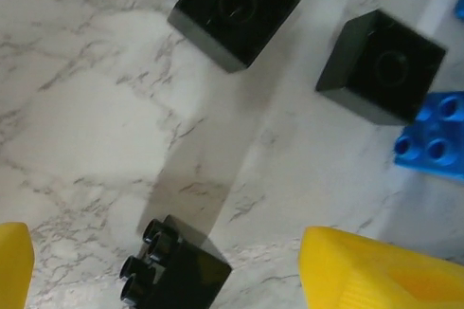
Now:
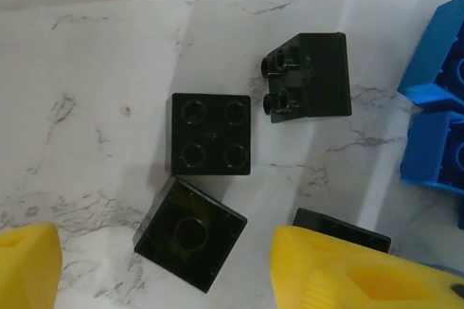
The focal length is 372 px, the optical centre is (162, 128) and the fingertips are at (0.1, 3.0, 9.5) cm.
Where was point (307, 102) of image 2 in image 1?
out of view
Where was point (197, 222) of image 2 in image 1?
out of view
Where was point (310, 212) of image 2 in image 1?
[364, 15]
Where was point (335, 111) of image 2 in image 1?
out of view
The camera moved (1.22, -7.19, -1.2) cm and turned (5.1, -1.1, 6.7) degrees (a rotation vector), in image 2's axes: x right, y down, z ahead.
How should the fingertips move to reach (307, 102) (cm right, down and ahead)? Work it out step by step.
Match in image 1: out of view, so can't triangulate
Depth by eye ~ 13.6 cm
Right of the camera = (x - centre x) * depth / focal length = (307 - 162) * 13.6 / 372 = 5.3 cm
Down from the camera = (y - centre y) * depth / focal length = (102 - 128) * 13.6 / 372 = -1.0 cm
Offset = (right, down, depth) - fingertips = (5.3, -1.0, 13.6) - (0.1, 3.0, 9.5) = (5.2, -4.0, 4.1) cm
Between the fingers? no
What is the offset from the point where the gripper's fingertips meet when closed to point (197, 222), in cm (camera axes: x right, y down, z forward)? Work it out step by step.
Match in image 1: out of view, so can't triangulate
Depth by eye ~ 13.9 cm
Right of the camera = (x - centre x) * depth / focal length = (197 - 162) * 13.9 / 372 = 1.3 cm
Down from the camera = (y - centre y) * depth / focal length = (222 - 128) * 13.9 / 372 = 3.5 cm
Offset = (right, down, depth) - fingertips = (1.3, 3.5, 13.9) - (0.1, 3.0, 9.5) = (1.2, 0.5, 4.4) cm
Between the fingers? no
